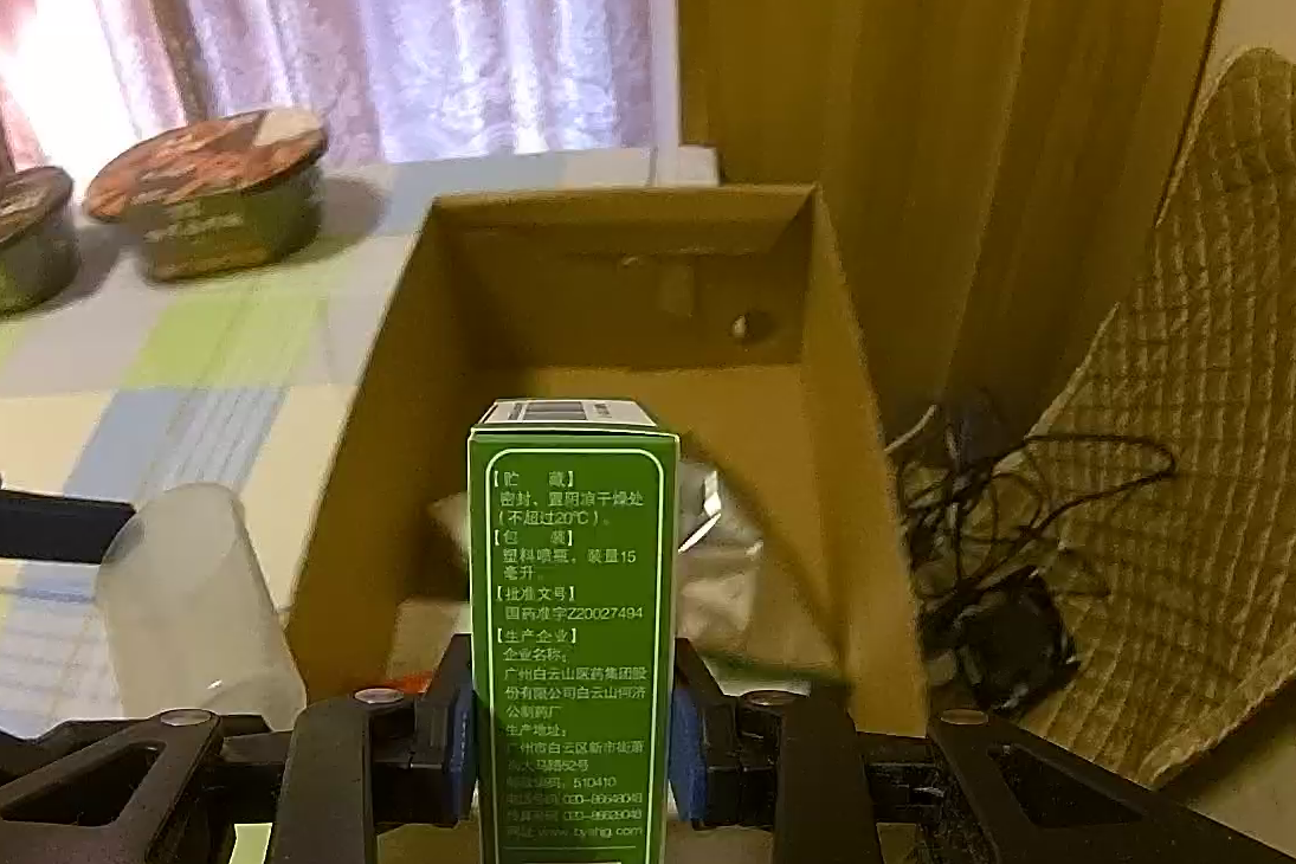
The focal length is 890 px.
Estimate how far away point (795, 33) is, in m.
0.657
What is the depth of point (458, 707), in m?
0.110
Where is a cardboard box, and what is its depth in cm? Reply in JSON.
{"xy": [571, 479], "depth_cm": 11.2}
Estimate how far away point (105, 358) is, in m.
0.616
